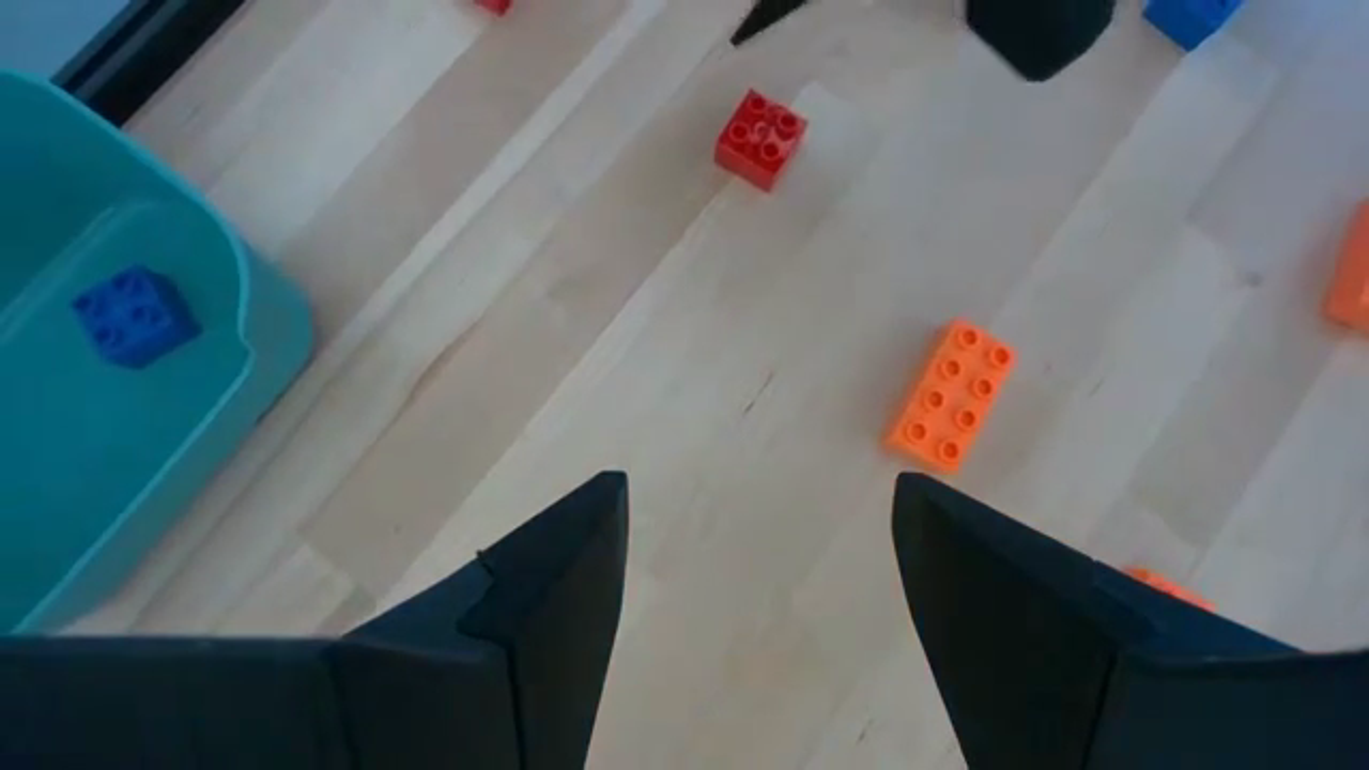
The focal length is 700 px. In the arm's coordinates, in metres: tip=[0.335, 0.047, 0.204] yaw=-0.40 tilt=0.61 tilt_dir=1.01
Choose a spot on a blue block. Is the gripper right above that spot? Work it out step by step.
Blue block: pixel (129, 315)
Spot straight below the gripper: (663, 551)
Offset right in the picture: about -0.227 m
Offset up in the picture: about 0.094 m
Picture right, in the arm's axes = (cos(yaw), sin(yaw)) = (cos(-0.40), sin(-0.40)) = (0.921, -0.389)
Picture up, in the arm's axes = (-sin(yaw), cos(yaw)) = (0.389, 0.921)
Move = offset right * picture right + offset up * picture up = -0.227 * (0.921, -0.389) + 0.094 * (0.389, 0.921) = (-0.173, 0.175) m
Target = tip + move = (0.335, 0.047) + (-0.173, 0.175) = (0.162, 0.222) m
Distance to move = sqrt((-0.173)^2 + 0.175^2) = 0.246 m
Lined up (within 0.02 m)? 0.246 >= 0.02, so no
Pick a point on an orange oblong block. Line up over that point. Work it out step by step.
Orange oblong block: pixel (950, 394)
Spot straight below the gripper: (663, 551)
Offset right in the picture: about 0.124 m
Offset up in the picture: about 0.066 m
Picture right, in the arm's axes = (cos(yaw), sin(yaw)) = (cos(-0.40), sin(-0.40)) = (0.921, -0.389)
Picture up, in the arm's axes = (-sin(yaw), cos(yaw)) = (0.389, 0.921)
Move = offset right * picture right + offset up * picture up = 0.124 * (0.921, -0.389) + 0.066 * (0.389, 0.921) = (0.140, 0.013) m
Target = tip + move = (0.335, 0.047) + (0.140, 0.013) = (0.475, 0.060) m
Distance to move = sqrt(0.140^2 + 0.013^2) = 0.141 m
Lined up before the move (within 0.02 m)? 0.141 >= 0.02, so no
